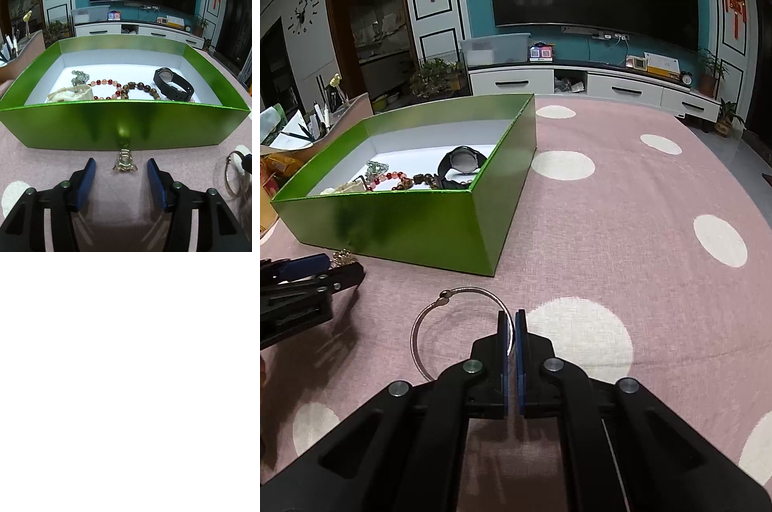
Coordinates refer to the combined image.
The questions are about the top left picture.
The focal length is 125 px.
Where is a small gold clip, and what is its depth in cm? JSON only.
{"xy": [124, 161], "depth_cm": 11.7}
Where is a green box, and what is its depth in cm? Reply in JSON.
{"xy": [120, 124], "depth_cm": 9.5}
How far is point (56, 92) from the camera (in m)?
0.162
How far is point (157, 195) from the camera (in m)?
0.082
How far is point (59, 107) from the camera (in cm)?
7.7
